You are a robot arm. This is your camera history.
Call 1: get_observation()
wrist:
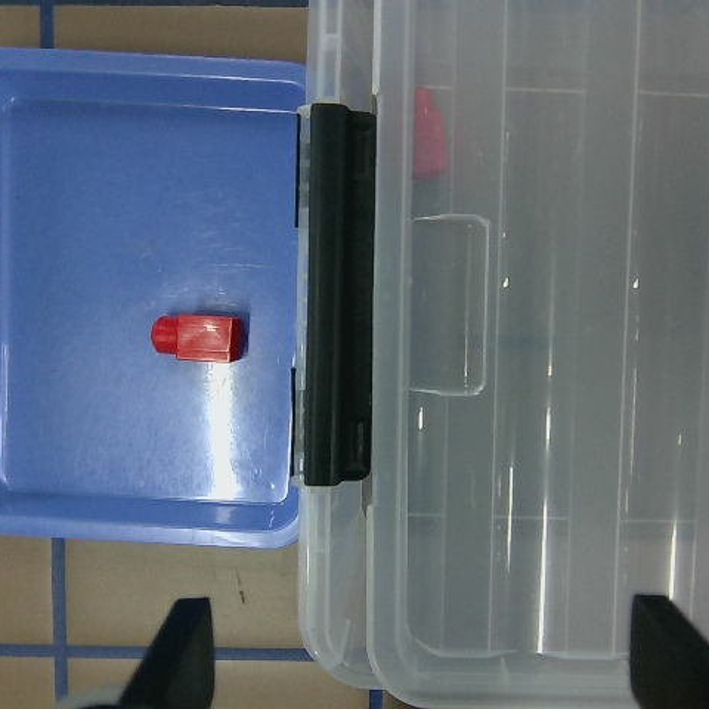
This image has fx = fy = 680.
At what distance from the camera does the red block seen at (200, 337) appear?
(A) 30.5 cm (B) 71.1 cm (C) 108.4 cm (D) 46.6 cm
(D) 46.6 cm
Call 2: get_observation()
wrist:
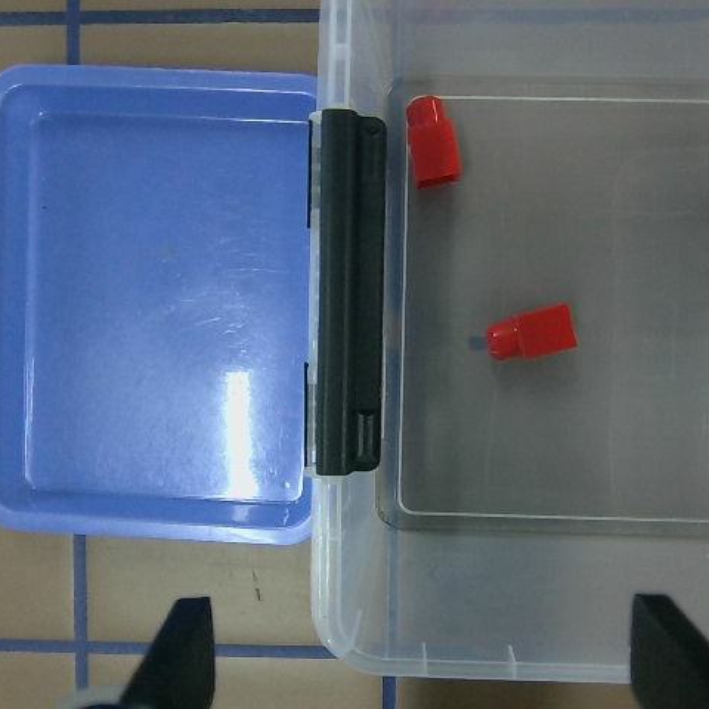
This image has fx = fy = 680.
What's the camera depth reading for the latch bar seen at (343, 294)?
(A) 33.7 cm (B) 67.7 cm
(A) 33.7 cm
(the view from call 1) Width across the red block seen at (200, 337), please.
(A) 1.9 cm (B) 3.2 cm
(B) 3.2 cm
